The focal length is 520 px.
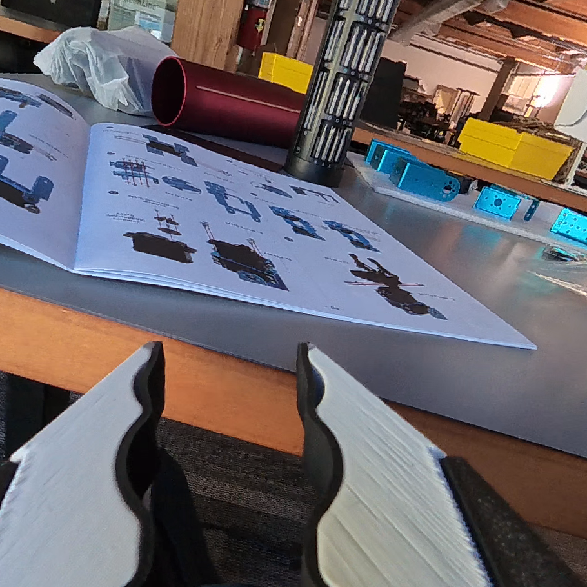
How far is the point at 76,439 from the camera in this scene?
0.293ft

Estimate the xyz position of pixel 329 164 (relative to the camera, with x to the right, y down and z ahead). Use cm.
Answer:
(2.8, -10.9, 51.2)

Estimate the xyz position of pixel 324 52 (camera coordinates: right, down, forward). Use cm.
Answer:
(2.0, -19.4, 49.2)

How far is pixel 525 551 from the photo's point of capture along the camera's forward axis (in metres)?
0.074

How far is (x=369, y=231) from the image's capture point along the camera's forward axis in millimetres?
389

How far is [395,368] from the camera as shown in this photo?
19.1 cm

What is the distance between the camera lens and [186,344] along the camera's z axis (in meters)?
0.162

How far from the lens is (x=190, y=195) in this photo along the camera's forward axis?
30.6cm

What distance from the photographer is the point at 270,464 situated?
50.13 inches

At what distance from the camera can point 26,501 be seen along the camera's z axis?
0.074 metres

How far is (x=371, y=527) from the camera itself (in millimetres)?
76

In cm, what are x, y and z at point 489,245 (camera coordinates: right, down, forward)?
(16.1, -3.4, 47.7)
